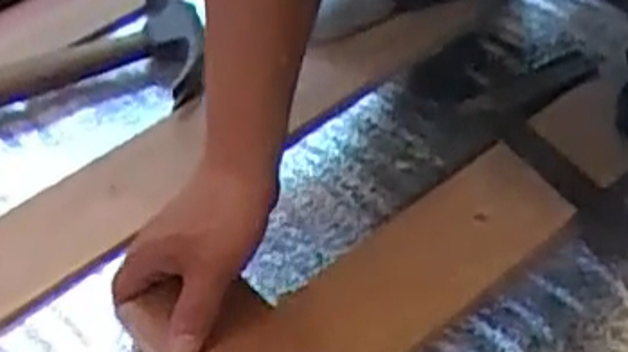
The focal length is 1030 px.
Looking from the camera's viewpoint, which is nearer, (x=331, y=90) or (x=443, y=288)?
(x=443, y=288)

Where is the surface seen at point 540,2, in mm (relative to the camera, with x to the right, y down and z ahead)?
(185, -143, 859)

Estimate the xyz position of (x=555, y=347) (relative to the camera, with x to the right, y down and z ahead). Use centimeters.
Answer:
(15.2, 10.9, 67.9)

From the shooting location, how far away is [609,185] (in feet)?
2.551

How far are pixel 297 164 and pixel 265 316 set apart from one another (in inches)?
6.68

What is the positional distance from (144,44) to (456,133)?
0.844 feet

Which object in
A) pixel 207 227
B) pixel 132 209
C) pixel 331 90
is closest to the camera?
pixel 207 227

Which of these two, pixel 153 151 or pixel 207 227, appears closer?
pixel 207 227

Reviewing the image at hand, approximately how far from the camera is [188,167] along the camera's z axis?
72.1 cm

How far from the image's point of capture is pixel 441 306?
769 mm

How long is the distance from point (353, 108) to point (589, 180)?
179 millimetres

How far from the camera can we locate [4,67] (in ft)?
2.761

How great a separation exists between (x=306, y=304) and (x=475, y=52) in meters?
0.269

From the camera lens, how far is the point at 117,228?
2.401 feet

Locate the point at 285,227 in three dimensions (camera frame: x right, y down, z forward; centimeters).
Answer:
(-2.1, 3.7, 74.6)

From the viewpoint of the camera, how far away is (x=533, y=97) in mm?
838

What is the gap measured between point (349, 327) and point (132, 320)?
0.599ft

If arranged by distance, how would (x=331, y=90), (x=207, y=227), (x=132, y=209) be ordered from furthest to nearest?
1. (x=331, y=90)
2. (x=132, y=209)
3. (x=207, y=227)

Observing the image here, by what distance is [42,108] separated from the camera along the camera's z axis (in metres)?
0.811

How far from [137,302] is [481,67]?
35.7 centimetres

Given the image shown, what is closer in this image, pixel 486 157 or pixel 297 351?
pixel 297 351

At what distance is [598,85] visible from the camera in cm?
79.6

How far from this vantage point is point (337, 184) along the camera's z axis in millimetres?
776
